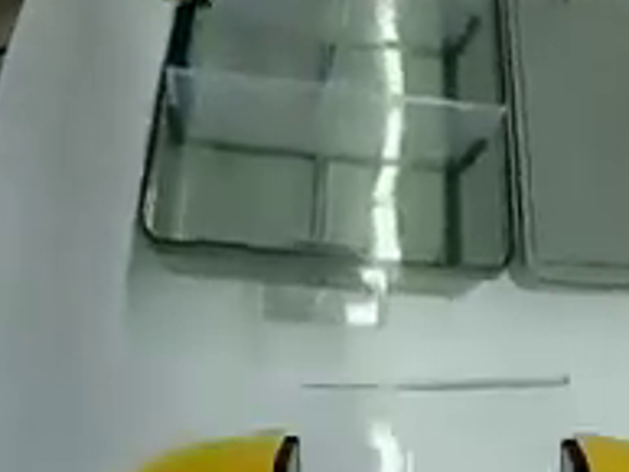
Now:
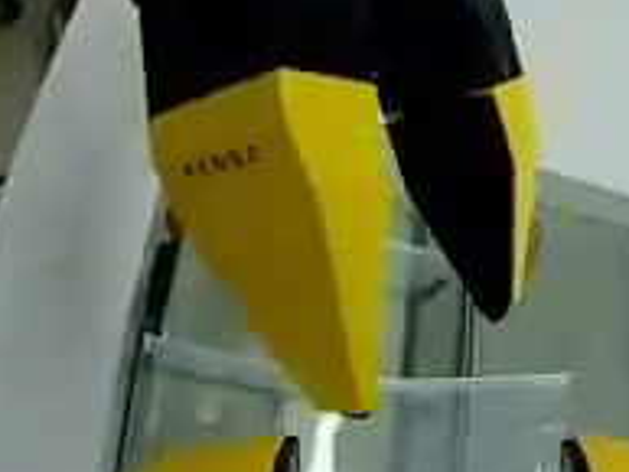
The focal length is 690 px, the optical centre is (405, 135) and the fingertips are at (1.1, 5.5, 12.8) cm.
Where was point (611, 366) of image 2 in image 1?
out of view
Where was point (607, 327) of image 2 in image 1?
out of view
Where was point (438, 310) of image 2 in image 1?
[478, 50]
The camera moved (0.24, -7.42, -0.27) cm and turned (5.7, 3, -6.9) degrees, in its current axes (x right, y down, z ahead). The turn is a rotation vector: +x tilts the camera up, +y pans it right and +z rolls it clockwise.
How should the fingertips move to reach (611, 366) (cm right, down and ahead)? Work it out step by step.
Match in image 1: out of view, so can't triangulate
Estimated depth: about 30.1 cm
Right of the camera: about 9.6 cm
Down from the camera: about 10.9 cm
From the fingertips = (right, down, depth) - fingertips = (9.6, 10.9, 30.1) - (1.1, 5.5, 12.8) = (8.5, 5.4, 17.3) cm
Between the fingers? no
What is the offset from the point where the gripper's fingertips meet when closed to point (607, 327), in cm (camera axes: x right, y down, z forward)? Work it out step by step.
Match in image 1: out of view, so can't triangulate
Estimated depth: about 30.8 cm
Right of the camera: about 9.6 cm
Down from the camera: about 9.1 cm
From the fingertips = (right, down, depth) - fingertips = (9.6, 9.1, 30.8) - (1.1, 5.5, 12.8) = (8.5, 3.6, 18.0) cm
Between the fingers? no
